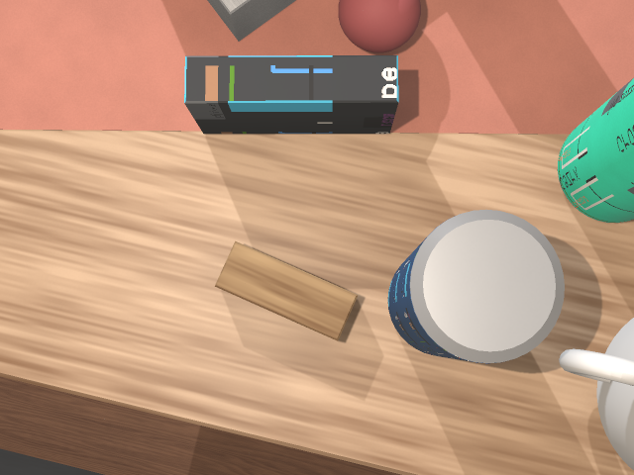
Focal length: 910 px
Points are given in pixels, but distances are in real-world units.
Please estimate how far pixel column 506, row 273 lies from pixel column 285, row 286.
Roughly 5.4 in.
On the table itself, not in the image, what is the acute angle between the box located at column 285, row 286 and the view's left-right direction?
Roughly 24 deg.
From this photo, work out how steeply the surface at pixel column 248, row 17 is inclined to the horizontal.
Roughly 90 deg.
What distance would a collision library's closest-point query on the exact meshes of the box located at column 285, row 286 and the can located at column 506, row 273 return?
Roughly 0.6 in.
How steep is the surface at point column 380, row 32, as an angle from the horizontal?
Roughly 50 deg.
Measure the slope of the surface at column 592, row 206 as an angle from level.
Roughly 90 deg.
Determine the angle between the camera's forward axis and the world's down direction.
Roughly 6 deg.
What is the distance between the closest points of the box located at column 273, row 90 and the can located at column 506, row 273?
Roughly 2.4 in.
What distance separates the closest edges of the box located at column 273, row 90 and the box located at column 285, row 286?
Roughly 2.2 in.
